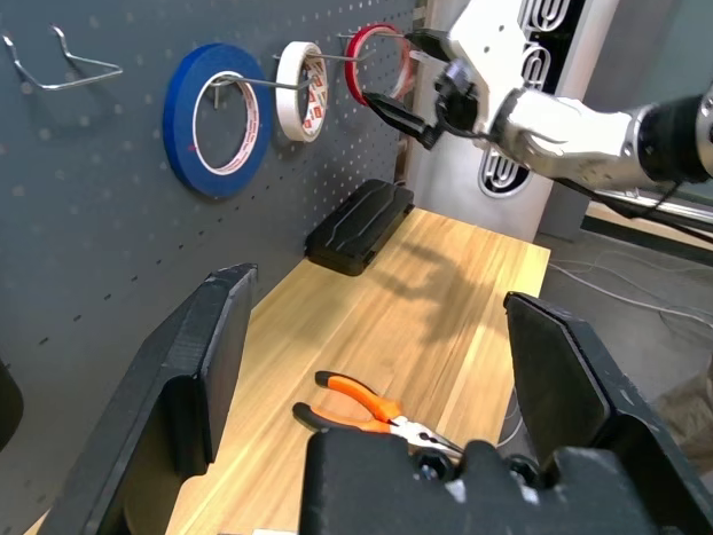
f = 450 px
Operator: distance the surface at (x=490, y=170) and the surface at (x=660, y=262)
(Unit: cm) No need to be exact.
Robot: 95
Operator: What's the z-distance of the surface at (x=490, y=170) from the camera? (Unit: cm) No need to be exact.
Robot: 96
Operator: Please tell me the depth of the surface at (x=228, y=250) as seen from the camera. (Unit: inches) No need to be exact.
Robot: 16
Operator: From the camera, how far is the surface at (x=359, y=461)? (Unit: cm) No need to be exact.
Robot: 6
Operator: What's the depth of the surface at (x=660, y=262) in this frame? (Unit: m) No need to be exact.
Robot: 1.52
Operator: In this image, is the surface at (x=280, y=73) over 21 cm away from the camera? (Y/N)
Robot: Y
